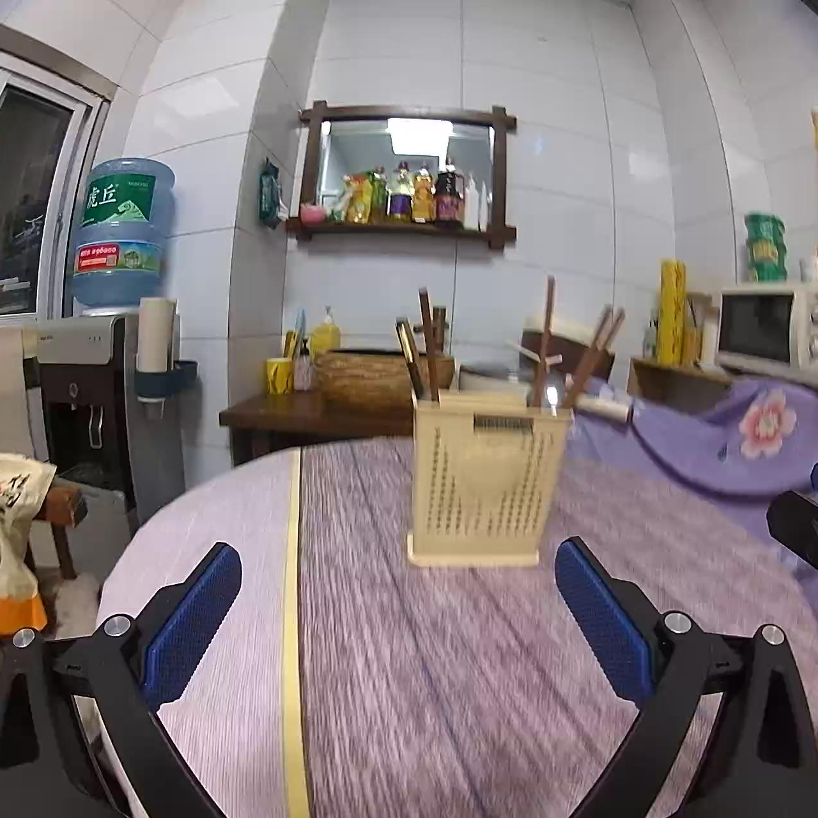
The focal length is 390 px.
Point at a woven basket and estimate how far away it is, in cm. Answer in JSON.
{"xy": [375, 378], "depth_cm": 91.4}
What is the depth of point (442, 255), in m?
1.24
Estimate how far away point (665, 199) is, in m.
1.10
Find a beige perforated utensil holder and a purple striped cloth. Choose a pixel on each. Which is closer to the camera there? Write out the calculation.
Beige perforated utensil holder: pixel (487, 477), depth ≈ 33.7 cm
Purple striped cloth: pixel (401, 671), depth ≈ 22.9 cm
Comparison: 22.9 < 33.7
Closer: purple striped cloth
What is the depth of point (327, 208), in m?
1.19
